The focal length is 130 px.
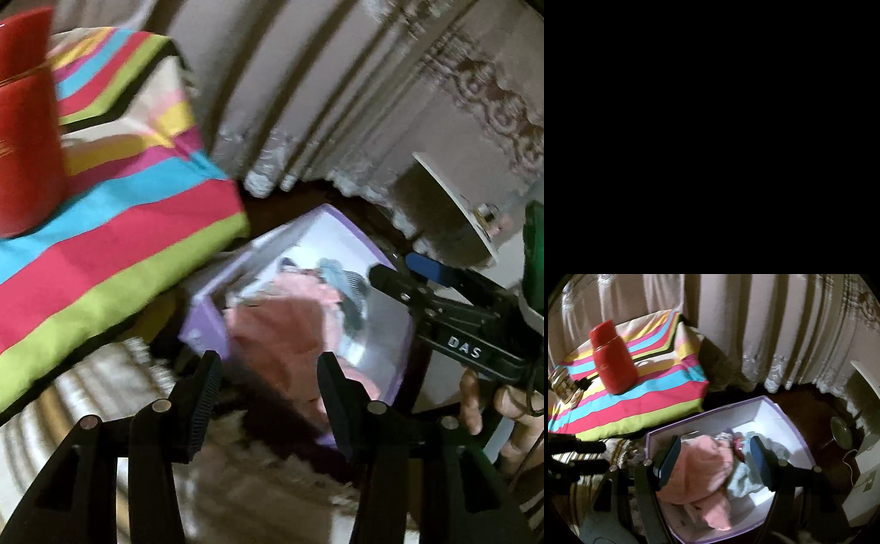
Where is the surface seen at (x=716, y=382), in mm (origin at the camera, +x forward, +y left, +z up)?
(935, -7, 160)

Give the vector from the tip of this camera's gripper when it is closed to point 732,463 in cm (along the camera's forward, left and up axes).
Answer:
(8.9, -2.9, -7.1)

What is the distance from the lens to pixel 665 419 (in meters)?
0.29

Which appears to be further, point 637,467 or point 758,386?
point 758,386

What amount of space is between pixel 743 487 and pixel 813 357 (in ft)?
4.14

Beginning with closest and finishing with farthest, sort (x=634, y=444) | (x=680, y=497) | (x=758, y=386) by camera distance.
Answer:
(x=680, y=497) → (x=634, y=444) → (x=758, y=386)

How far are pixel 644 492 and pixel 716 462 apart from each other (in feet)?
0.57

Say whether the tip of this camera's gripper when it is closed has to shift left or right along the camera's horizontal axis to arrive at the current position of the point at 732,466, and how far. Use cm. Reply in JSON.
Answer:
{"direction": "right", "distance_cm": 3.0}

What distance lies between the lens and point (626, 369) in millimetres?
304

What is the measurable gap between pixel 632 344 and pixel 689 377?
50.5cm

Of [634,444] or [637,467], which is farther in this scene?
[634,444]

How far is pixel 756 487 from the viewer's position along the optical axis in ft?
0.77

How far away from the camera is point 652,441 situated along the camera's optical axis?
0.23 meters

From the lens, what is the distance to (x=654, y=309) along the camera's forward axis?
51.0cm

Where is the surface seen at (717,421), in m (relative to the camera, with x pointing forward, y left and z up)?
(0.311, -0.003, -0.040)

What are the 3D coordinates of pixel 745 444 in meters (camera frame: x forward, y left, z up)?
(0.267, -0.064, -0.085)

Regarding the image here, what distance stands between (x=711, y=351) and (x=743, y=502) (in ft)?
2.42

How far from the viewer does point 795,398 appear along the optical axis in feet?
3.83

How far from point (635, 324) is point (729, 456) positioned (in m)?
0.77

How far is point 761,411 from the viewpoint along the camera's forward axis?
342mm

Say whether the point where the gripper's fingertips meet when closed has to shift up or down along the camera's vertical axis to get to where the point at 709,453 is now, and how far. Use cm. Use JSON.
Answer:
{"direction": "down", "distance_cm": 5.0}

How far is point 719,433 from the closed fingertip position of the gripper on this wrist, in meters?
0.23

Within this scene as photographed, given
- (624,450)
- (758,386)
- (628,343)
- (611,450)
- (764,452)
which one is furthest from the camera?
(758,386)

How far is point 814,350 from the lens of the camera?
809 mm

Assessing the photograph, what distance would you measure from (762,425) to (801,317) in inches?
30.00

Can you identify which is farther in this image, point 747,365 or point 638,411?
point 747,365

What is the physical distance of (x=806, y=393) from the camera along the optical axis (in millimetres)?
1228
